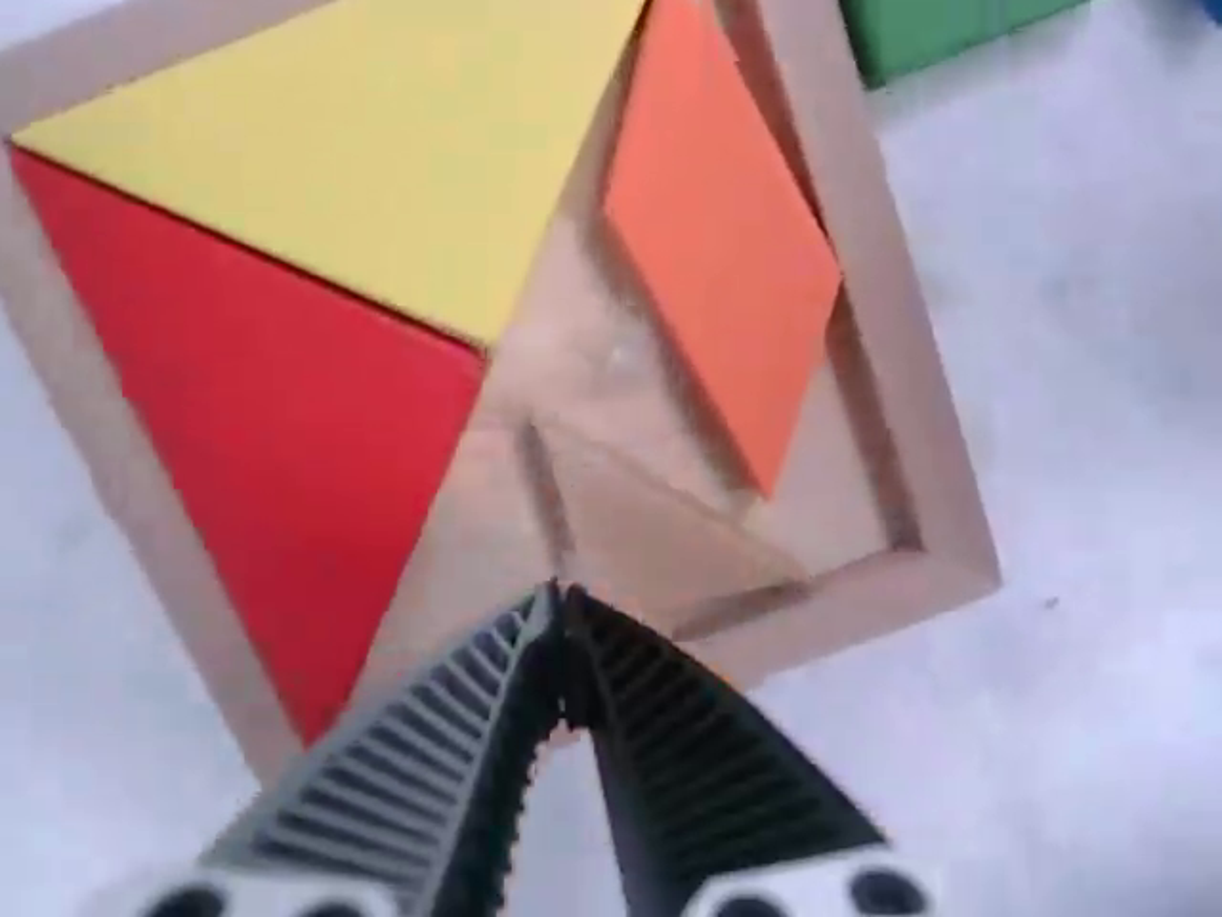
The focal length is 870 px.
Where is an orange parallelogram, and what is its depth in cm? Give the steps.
Position in the image: (724, 251)
Edge pixels: (642, 282), (811, 202)
Size in the image = sqrt((811 - 642)^2 + (282 - 202)^2) = 187 px
Real size: about 2.5 cm
Distance = focal length * real size / size in the image = 870 * 2.5 / 187 = 11.6 cm
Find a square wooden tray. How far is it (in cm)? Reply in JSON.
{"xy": [921, 501], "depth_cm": 12.8}
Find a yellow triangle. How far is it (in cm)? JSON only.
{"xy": [384, 134], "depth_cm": 11.1}
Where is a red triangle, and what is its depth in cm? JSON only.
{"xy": [270, 423], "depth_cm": 12.0}
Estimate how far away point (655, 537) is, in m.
0.131
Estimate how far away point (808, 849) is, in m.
0.081
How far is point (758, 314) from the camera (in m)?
0.120
